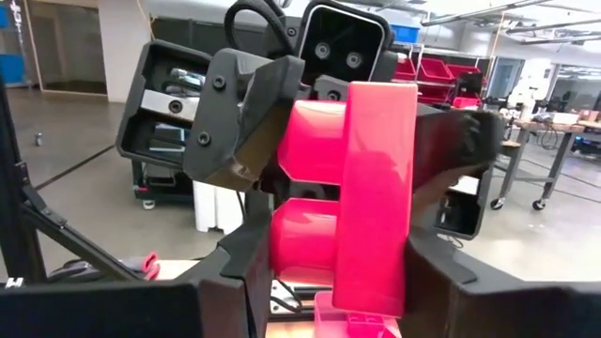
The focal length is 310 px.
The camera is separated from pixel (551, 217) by 11.1 ft.
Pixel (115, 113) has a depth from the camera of 17.4 ft.
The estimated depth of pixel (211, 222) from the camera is 8.0 ft.
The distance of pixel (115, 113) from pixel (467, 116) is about 20.5 ft.
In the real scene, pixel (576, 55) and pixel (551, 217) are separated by 11.3 ft, point to point.
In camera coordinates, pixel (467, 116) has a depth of 0.3 ft.
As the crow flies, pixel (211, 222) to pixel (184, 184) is 1.7 ft.
